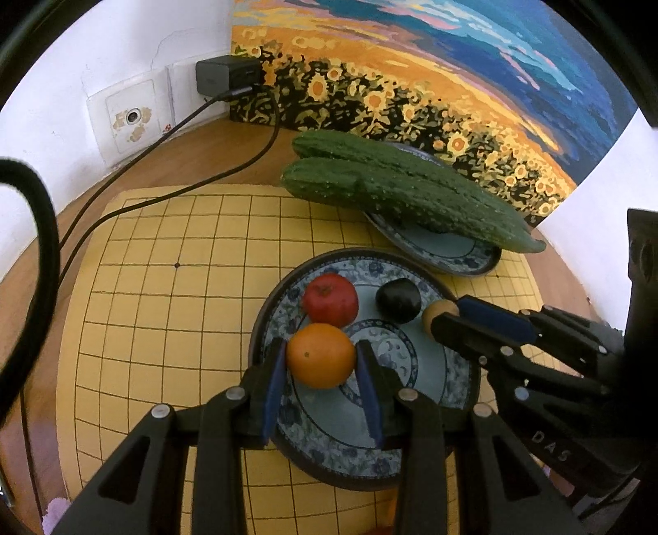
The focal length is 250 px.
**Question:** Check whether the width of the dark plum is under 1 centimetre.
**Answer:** nope

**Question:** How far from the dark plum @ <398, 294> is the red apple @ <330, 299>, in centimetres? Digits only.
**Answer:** 4.4

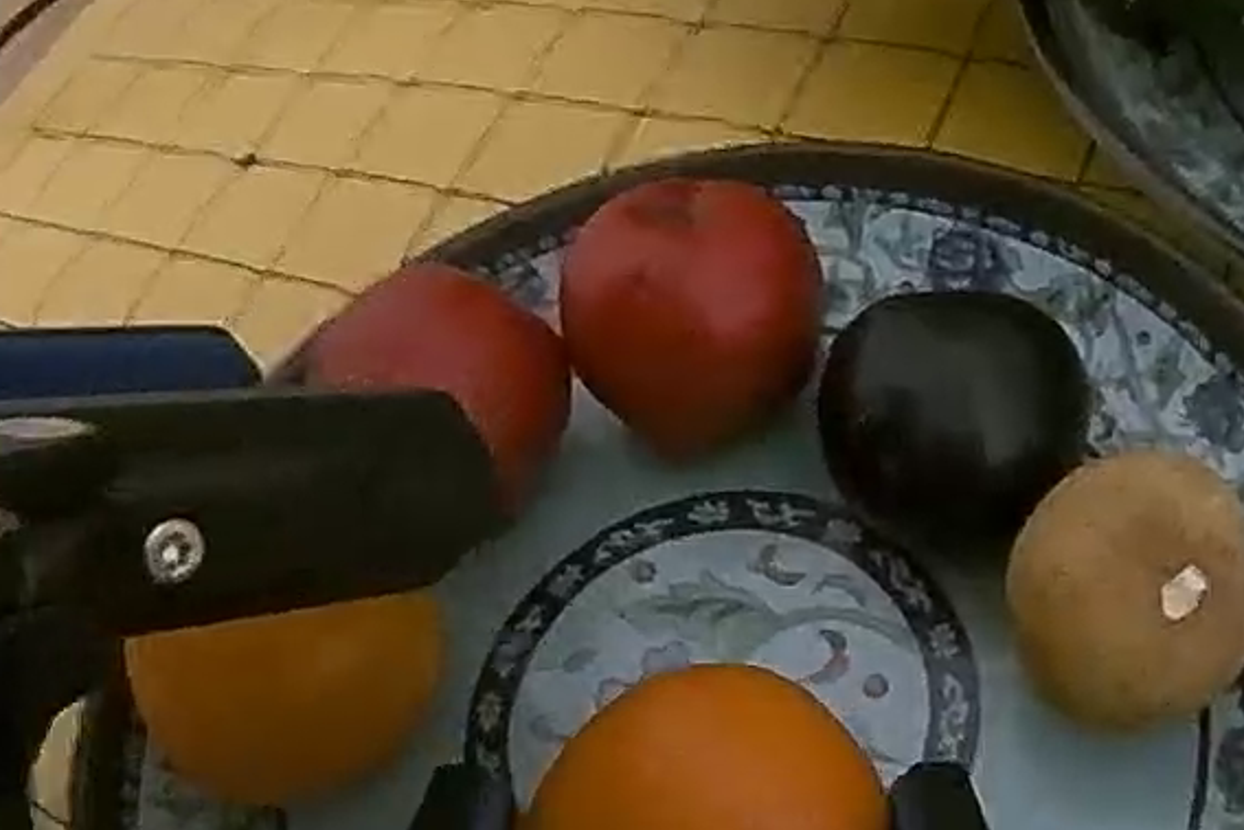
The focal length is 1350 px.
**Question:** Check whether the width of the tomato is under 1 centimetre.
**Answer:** nope

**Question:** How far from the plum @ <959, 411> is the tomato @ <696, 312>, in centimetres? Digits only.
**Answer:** 3.1

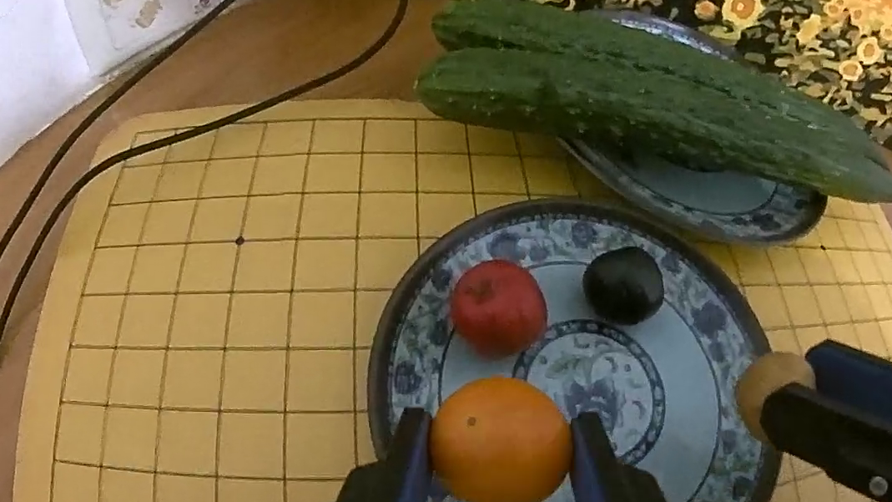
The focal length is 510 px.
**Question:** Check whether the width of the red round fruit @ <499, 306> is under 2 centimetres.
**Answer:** nope

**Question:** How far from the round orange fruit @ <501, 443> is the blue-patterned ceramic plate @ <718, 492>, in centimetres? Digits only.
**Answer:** 10.1

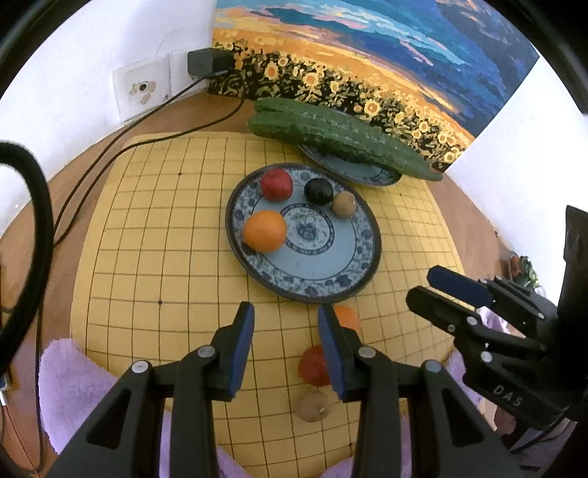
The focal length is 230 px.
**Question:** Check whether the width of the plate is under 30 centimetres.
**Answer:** yep

